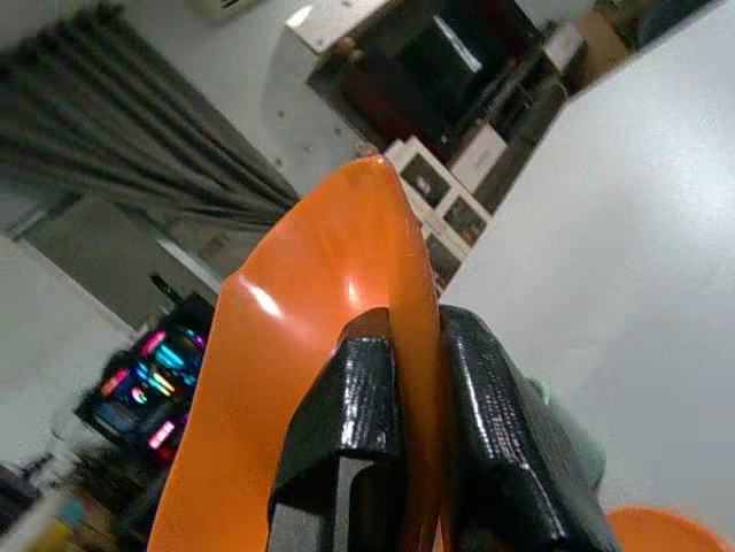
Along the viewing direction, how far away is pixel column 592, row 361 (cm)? 48.5 cm
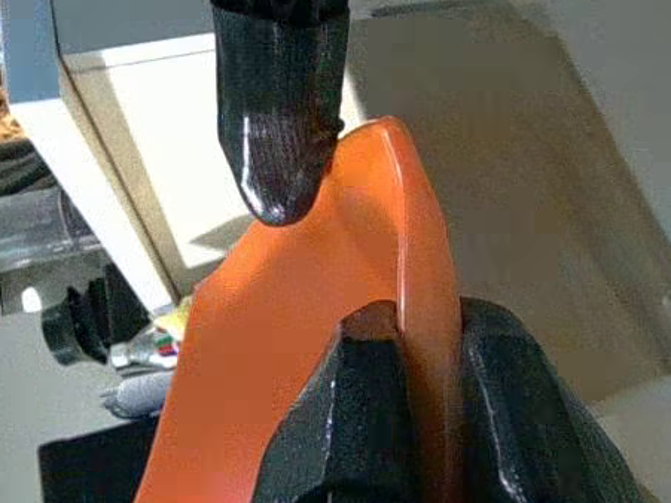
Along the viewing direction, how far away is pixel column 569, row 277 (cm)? 41.2 cm
